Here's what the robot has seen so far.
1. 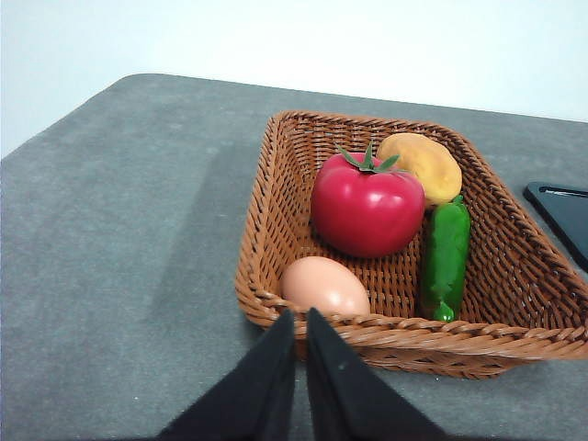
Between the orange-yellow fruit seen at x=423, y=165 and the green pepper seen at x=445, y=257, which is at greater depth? orange-yellow fruit
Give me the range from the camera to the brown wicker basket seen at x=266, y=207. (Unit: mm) 272
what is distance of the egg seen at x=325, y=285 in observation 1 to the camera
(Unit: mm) 239
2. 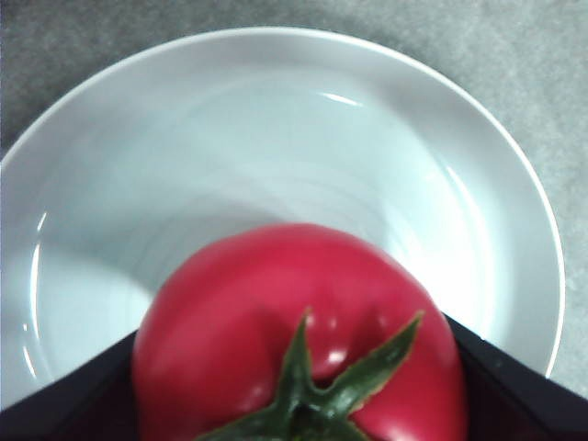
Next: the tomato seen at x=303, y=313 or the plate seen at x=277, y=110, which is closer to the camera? tomato
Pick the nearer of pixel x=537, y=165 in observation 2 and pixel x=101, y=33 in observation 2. pixel x=101, y=33 in observation 2
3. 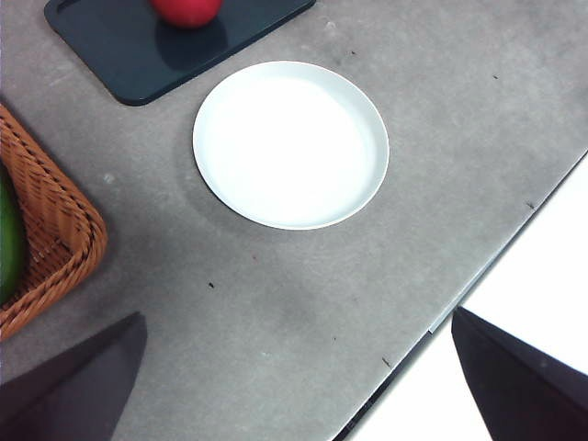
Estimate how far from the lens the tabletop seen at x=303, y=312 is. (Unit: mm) 357
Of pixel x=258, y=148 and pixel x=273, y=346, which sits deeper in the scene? pixel x=258, y=148
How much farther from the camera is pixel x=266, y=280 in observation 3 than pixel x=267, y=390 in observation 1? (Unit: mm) 284
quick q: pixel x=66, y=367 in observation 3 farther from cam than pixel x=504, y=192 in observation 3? No
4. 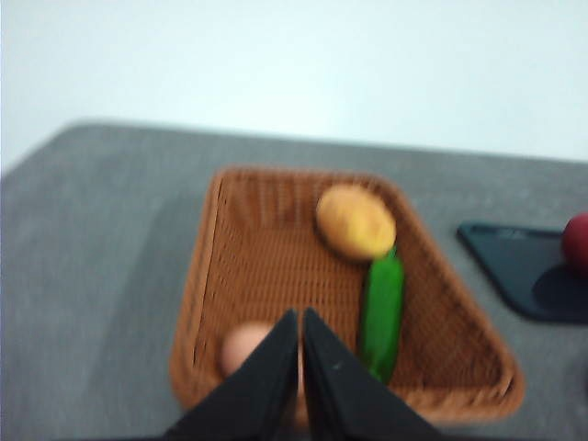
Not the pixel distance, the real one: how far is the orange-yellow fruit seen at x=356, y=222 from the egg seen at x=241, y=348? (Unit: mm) 165
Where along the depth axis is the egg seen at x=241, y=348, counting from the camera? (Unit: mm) 255
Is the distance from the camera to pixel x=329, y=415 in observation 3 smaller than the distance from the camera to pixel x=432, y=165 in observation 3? Yes
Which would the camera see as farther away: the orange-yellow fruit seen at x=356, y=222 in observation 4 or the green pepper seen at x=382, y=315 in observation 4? orange-yellow fruit
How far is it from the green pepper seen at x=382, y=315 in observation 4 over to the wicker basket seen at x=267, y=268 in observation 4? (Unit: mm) 125
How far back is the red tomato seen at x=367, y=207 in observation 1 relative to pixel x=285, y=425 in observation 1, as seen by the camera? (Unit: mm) 181
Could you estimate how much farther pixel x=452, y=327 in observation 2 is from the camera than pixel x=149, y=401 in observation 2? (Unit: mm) 28
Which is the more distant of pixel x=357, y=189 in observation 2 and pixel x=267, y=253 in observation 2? pixel x=357, y=189 in observation 2
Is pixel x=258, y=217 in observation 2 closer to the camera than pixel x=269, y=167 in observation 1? Yes
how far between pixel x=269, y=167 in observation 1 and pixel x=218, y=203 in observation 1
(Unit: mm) 90
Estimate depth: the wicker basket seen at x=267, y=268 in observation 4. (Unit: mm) 389
